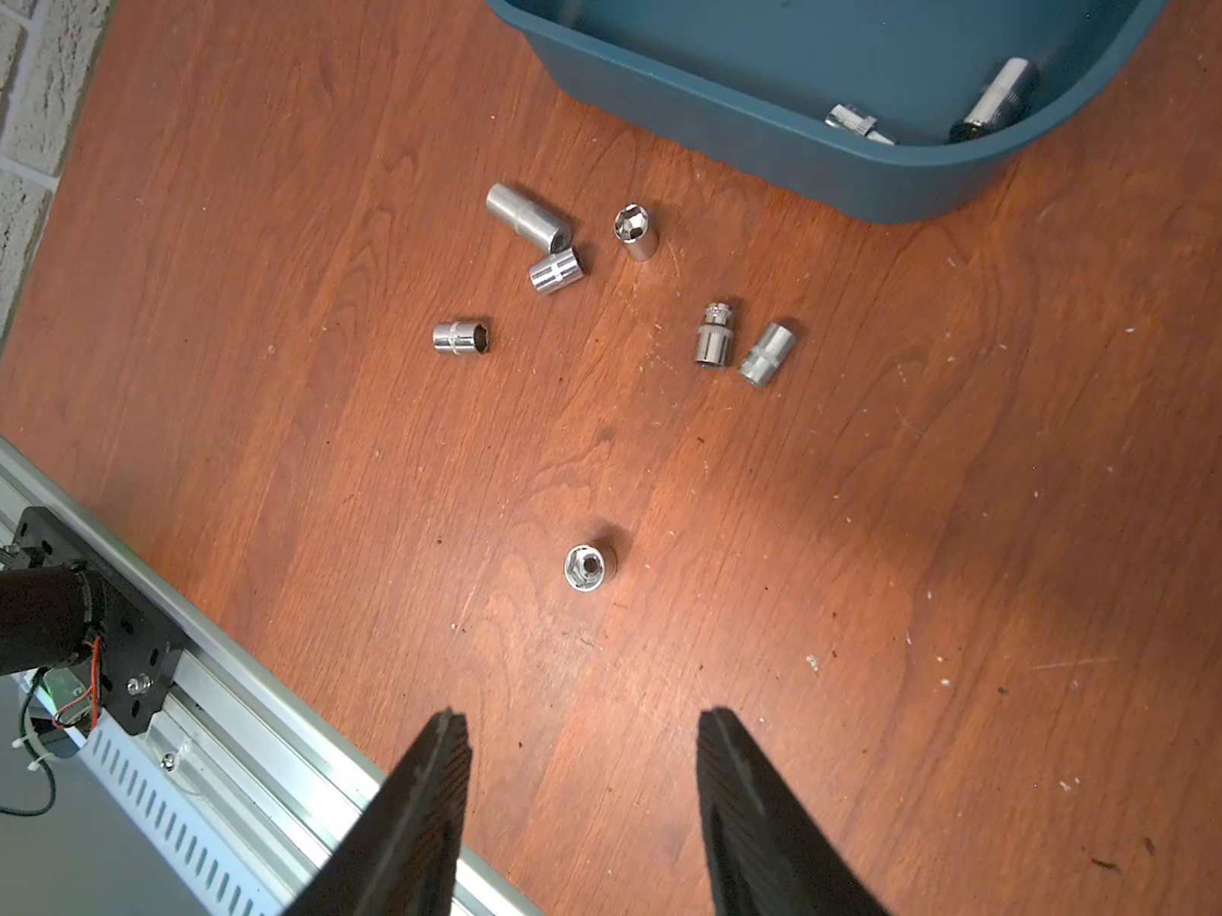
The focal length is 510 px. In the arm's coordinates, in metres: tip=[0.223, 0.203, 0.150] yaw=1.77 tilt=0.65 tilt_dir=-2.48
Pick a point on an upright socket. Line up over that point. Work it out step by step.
Upright socket: at (590, 568)
Going straight down, the gripper lands at: (697, 611)
Offset right in the image ≈ -0.049 m
Offset up in the image ≈ 0.016 m
Image right, in the arm's axes = (cos(yaw), sin(yaw)) = (cos(1.77), sin(1.77)) = (-0.198, 0.980)
Image up, in the arm's axes = (-sin(yaw), cos(yaw)) = (-0.980, -0.198)
Move = offset right × image right + offset up × image up = -0.049 × (-0.198, 0.980) + 0.016 × (-0.980, -0.198) = (-0.006, -0.051) m
New position = tip + move = (0.223, 0.203) + (-0.006, -0.051) = (0.217, 0.152) m
Length of the move = √((-0.006)² + (-0.051)²) = 0.051 m
Lined up before moving (within 0.02 m)? 0.051 ≥ 0.02, so no
